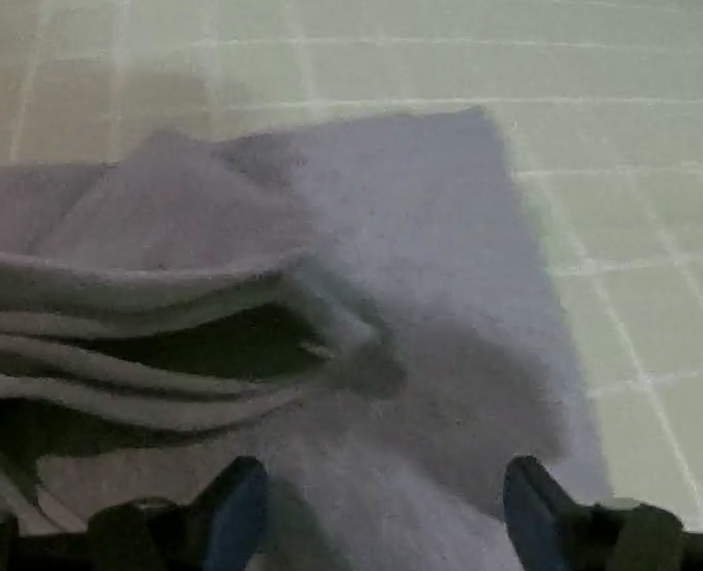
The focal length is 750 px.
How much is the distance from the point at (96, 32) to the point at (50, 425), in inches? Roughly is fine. 10 inches
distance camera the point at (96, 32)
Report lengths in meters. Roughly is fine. 0.37 meters
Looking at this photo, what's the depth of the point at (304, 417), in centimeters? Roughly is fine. 18 centimeters
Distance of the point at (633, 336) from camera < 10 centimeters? No
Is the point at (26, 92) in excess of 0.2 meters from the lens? Yes
